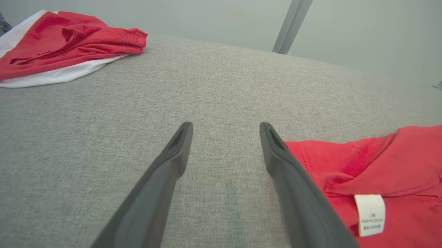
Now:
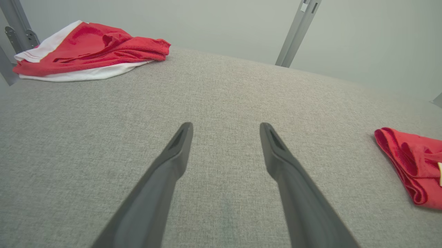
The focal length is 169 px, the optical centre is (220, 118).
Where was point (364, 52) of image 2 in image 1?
[369, 34]
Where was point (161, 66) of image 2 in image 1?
[136, 62]
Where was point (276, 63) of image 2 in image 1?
[273, 49]
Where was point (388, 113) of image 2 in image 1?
[396, 106]
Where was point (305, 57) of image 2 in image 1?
[305, 40]
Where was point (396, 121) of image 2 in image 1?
[405, 116]
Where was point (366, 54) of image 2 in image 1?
[371, 35]
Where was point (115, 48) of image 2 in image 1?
[79, 43]
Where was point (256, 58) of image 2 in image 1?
[252, 43]
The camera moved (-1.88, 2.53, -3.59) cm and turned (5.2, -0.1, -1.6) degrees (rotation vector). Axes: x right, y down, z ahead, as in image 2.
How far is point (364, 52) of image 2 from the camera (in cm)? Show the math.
Match in image 1: (369, 34)
Lens distortion: too large to triangulate
Depth by eye ≈ 70.8 cm
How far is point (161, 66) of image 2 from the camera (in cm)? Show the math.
Match in image 1: (136, 62)
Lens distortion: small
Corrected for the turn = (136, 62) rotated by (-5.2, 0.1, 1.6) degrees = (140, 76)
Shift in x = 140 - 161 = -21 px
Pixels from centre = 140 - 220 = -80 px
Depth = (focal length * move right - pixels from centre * move ahead) / shift = (169 * (-1.88) - (-80) * (-3.59)) / (-21) = (-317.72 - 287.2) / (-21) = -604.92 / (-21) = 28.8 cm
